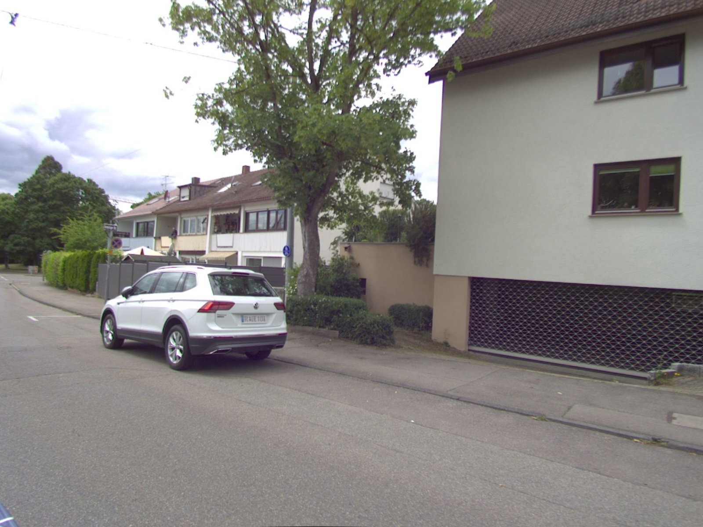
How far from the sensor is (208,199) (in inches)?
1159

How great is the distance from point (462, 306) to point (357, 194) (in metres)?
4.86

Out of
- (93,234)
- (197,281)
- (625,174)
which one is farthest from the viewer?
(93,234)

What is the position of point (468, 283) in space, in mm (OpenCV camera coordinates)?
(3341, 539, 12852)

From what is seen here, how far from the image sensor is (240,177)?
112 ft

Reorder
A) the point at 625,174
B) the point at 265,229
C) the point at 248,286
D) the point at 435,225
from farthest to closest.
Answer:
the point at 265,229 → the point at 625,174 → the point at 435,225 → the point at 248,286

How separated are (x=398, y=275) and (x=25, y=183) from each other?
263 ft

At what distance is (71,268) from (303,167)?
24.7m

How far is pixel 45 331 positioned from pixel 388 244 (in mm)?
10573

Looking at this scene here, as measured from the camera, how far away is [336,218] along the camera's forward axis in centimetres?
1605

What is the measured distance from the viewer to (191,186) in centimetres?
3379

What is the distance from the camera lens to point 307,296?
1087 cm

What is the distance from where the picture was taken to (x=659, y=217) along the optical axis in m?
10.4

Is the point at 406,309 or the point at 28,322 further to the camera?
the point at 406,309

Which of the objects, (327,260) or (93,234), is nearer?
(327,260)

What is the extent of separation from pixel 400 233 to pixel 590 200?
6.31 m

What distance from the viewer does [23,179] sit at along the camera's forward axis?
6973cm

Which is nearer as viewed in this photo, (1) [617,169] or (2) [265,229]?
(1) [617,169]

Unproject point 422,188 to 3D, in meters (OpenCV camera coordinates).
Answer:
(1.89, -1.97, 11.95)

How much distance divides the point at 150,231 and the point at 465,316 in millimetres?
31778

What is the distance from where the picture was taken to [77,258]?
85.9 feet

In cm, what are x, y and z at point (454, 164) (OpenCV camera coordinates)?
(301, -283, 1308)

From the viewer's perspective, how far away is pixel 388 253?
51.5ft
